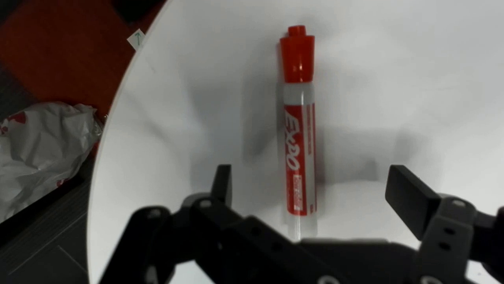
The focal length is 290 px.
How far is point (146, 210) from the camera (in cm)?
10.7
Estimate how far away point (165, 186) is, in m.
0.18
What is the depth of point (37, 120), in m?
0.75
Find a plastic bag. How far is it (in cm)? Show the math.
Pixel: (49, 134)
Edges: (15, 114), (59, 185)
Span in the image = sqrt((59 - 15)^2 + (185 - 114)^2) = 84 px
Actual span ≈ 23.7 cm
Distance from the camera = focal length * actual span / span in the image = 290 * 23.7 / 84 = 81.8 cm
